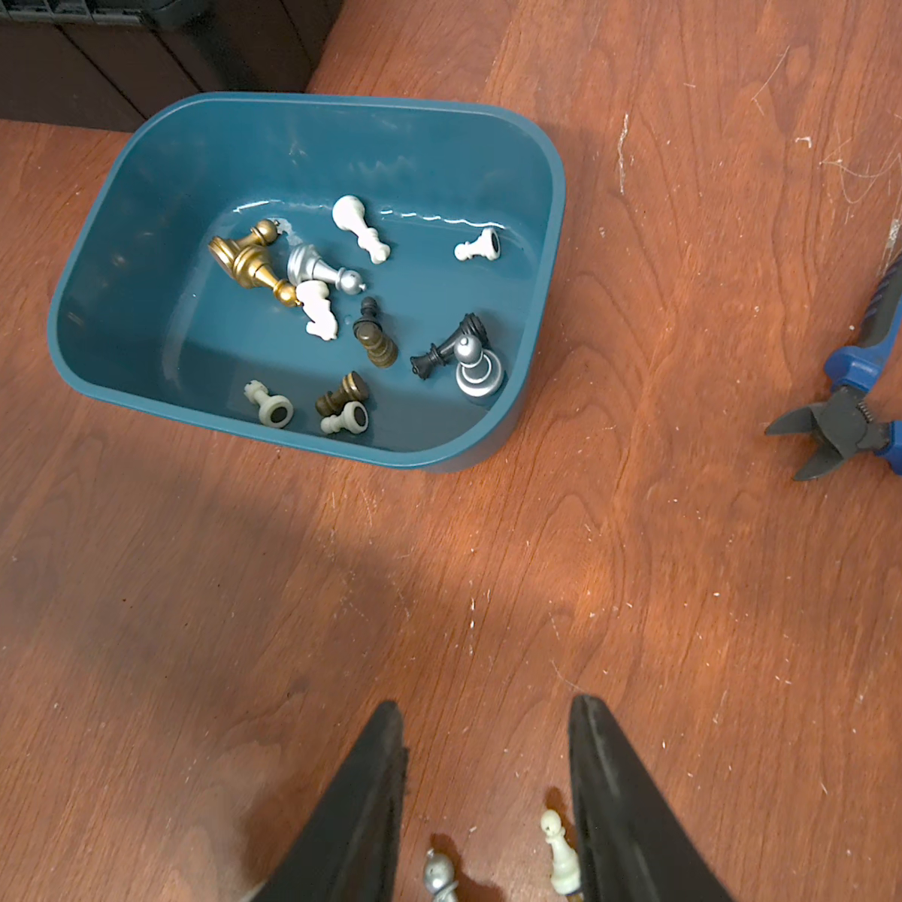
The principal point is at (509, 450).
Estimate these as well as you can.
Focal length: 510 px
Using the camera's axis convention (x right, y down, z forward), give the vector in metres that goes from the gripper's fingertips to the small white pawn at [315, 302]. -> (-0.103, -0.126, 0.191)
